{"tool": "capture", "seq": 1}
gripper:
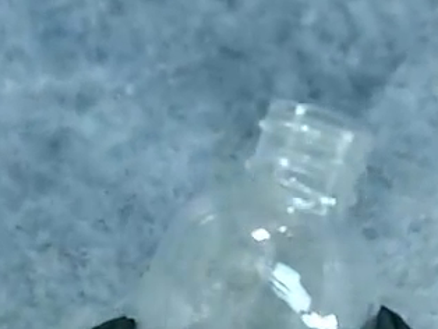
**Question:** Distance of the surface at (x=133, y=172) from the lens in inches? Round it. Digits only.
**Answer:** 5

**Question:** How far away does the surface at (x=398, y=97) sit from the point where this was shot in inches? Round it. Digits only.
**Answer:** 5

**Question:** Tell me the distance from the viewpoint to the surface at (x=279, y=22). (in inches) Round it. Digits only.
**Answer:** 5

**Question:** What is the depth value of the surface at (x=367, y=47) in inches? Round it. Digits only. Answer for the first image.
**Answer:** 5

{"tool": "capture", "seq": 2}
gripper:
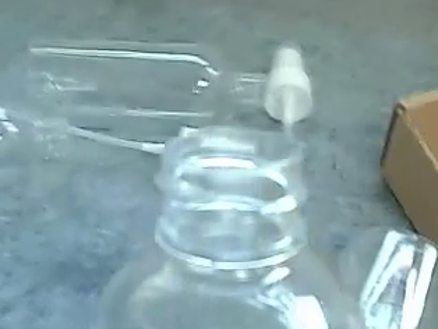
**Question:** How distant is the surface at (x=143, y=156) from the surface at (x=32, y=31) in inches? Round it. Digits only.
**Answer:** 5

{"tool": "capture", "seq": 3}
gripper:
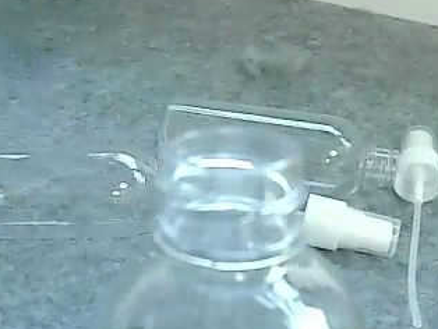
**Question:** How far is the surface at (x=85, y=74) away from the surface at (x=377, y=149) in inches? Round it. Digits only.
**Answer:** 8

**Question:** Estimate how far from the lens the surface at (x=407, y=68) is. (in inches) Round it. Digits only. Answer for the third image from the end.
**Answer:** 5

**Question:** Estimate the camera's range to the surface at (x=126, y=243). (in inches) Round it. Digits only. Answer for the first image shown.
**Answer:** 5

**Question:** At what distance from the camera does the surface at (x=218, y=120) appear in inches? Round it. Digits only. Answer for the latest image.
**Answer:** 14

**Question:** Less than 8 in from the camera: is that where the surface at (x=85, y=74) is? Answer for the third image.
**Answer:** No.

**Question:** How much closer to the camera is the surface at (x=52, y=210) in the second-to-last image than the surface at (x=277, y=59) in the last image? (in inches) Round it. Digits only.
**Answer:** 5

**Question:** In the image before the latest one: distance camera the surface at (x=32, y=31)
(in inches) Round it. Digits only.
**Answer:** 15

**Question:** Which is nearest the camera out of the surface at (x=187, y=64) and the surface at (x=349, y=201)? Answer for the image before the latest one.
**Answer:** surface at (x=349, y=201)

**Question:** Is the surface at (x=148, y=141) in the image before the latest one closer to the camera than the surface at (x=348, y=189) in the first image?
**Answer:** No.

